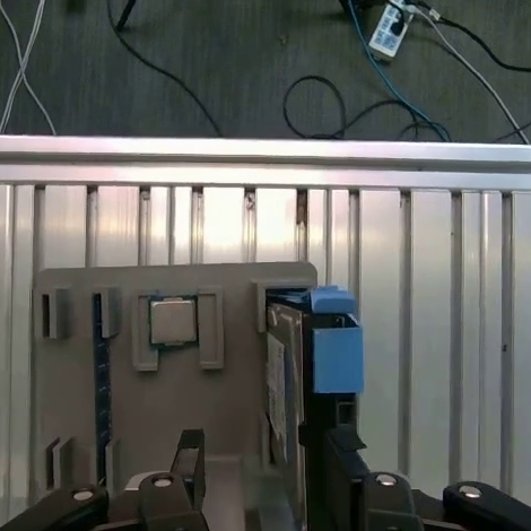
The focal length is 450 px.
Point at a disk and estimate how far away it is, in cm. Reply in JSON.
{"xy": [287, 372], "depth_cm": 21.3}
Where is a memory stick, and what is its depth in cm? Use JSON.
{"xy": [99, 372], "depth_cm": 30.8}
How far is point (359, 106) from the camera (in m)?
1.196
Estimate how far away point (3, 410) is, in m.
0.335
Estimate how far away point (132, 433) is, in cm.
32.7
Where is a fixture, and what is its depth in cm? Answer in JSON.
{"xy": [227, 288], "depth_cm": 33.0}
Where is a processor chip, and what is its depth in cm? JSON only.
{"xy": [175, 322], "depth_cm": 32.0}
